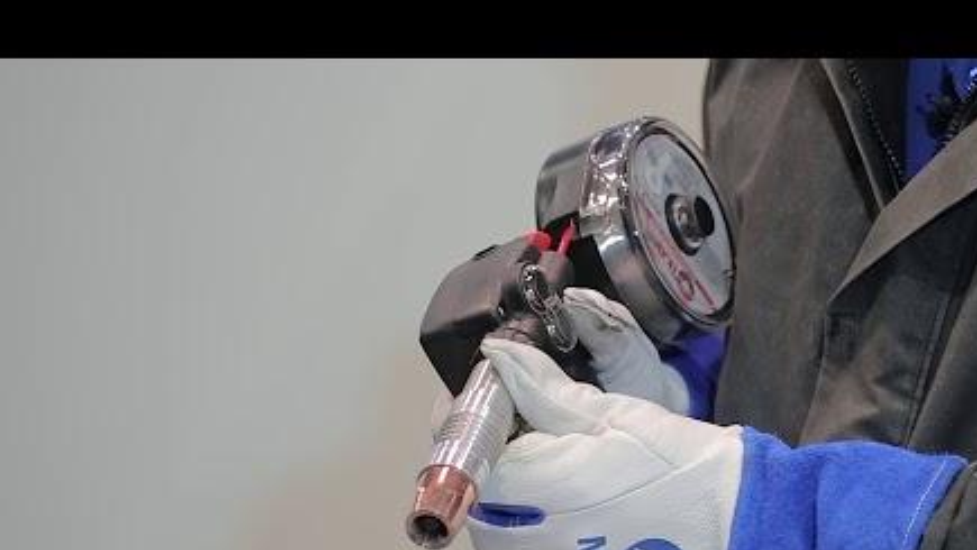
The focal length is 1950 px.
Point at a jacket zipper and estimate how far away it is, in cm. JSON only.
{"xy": [874, 124], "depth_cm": 118.3}
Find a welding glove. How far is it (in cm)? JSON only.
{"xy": [701, 524], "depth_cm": 105.9}
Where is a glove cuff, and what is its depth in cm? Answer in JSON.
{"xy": [832, 544], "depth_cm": 102.7}
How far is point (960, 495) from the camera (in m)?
1.03
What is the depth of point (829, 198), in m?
1.20
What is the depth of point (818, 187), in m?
1.20
